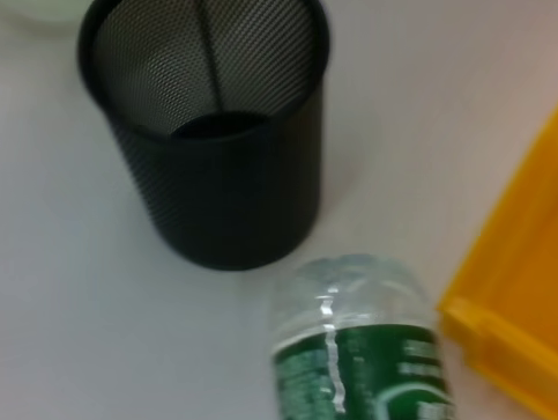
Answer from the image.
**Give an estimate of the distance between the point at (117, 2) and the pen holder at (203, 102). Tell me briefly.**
Around 7.9 cm.

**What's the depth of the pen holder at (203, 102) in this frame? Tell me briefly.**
It's roughly 31.7 cm from the lens.

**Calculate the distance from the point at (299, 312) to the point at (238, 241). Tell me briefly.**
I'd say 4.9 cm.

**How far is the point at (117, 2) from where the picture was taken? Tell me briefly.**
It's roughly 24.5 cm from the lens.

